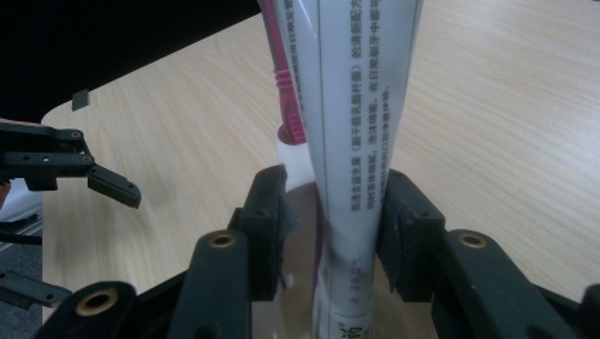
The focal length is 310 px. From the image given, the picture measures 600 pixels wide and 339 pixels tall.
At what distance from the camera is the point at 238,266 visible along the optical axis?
6.1 centimetres

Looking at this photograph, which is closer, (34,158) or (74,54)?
(34,158)

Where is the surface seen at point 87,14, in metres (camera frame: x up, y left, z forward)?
(0.227, 0.312, 0.448)

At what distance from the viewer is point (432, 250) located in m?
0.07

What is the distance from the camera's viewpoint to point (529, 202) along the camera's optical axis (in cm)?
20.3

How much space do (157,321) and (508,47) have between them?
384mm

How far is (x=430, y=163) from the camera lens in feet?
0.78

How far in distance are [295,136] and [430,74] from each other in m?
0.23

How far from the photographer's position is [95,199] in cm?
28.1

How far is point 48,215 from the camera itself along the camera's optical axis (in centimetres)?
27.9

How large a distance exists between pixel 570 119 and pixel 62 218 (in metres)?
0.43

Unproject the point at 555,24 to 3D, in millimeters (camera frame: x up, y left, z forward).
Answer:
(153, -271, 324)

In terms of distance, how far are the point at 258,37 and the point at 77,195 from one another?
294mm

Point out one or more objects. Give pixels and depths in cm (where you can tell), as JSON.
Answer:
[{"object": "pink handle", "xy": [286, 99]}, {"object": "toothpaste tube", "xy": [361, 141], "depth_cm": 6.8}]

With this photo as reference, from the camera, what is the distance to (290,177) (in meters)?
0.11

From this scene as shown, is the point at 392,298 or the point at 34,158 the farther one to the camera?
the point at 34,158

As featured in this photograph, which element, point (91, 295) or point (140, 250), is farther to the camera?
point (140, 250)

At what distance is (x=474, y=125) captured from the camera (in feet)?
0.84
